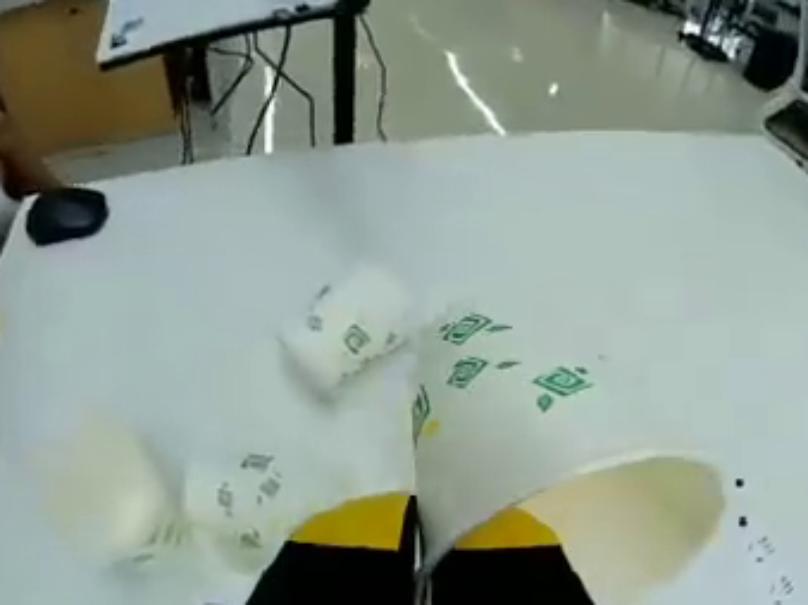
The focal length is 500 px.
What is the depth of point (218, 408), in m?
0.321
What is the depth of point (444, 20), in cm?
306.3
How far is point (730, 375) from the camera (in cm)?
38.6
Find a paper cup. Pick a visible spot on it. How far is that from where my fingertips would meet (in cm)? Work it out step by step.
Where the fingertips would meet: pixel (462, 450), depth ~ 12.8 cm
Paper cup: pixel (351, 327), depth ~ 32.0 cm
Forward = object depth - fingertip depth = 32.0 - 12.8 = 19.2 cm
Right of the fingertips ~ -5.6 cm
Down from the fingertips ~ -0.3 cm
Distance = sqrt(forward**2 + right**2 + down**2) = sqrt(19.2**2 + (-5.6)**2 + (-0.3)**2) = 20.0 cm
